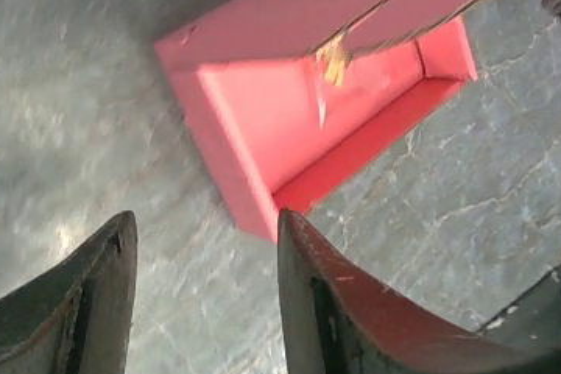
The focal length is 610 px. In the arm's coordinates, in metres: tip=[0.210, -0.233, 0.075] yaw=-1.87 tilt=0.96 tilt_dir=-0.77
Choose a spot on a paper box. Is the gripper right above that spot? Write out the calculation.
Paper box: pixel (303, 77)
Where the gripper would land: (97, 199)
Error right in the image: about 0.087 m
Error up in the image: about 0.043 m
Image right, in the arm's axes = (cos(yaw), sin(yaw)) = (cos(-1.87), sin(-1.87)) = (-0.295, -0.956)
Image up, in the arm's axes = (-sin(yaw), cos(yaw)) = (0.956, -0.295)
Move = error right * image right + error up * image up = 0.087 * (-0.295, -0.956) + 0.043 * (0.956, -0.295) = (0.015, -0.096) m
New position = tip + move = (0.210, -0.233) + (0.015, -0.096) = (0.225, -0.329) m
Length of the move = sqrt(0.015^2 + (-0.096)^2) = 0.097 m
Lined up (within 0.02 m)? 0.097 >= 0.02, so no
